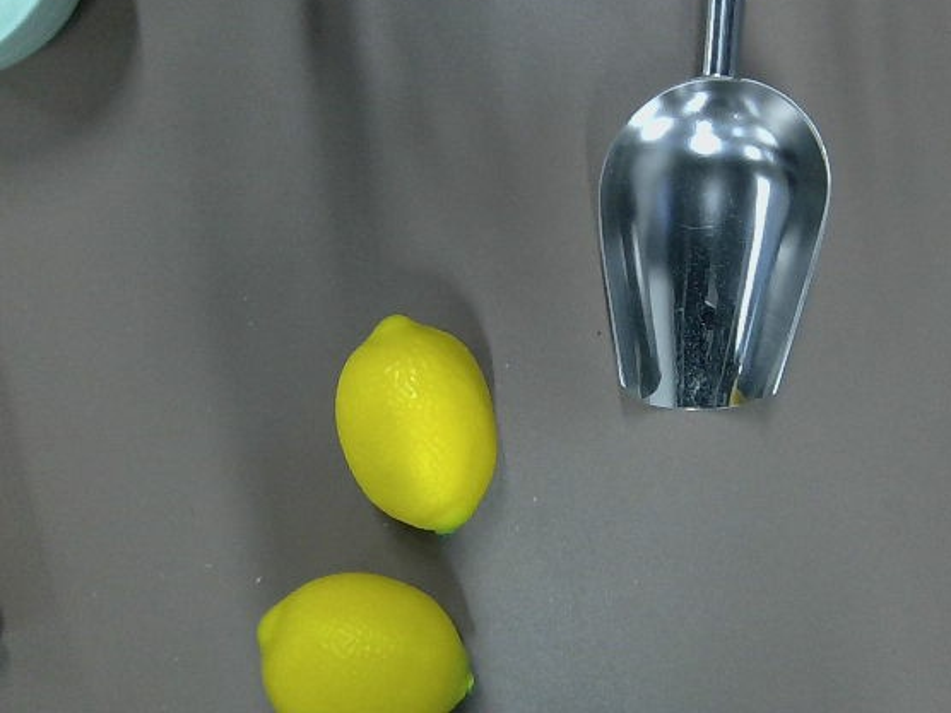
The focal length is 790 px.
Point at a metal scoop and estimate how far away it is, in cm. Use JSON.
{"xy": [715, 170], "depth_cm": 32.8}
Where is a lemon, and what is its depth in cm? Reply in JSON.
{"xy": [413, 400], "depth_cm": 31.0}
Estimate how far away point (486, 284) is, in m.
0.372
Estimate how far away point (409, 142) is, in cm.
37.0
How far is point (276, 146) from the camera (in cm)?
36.9
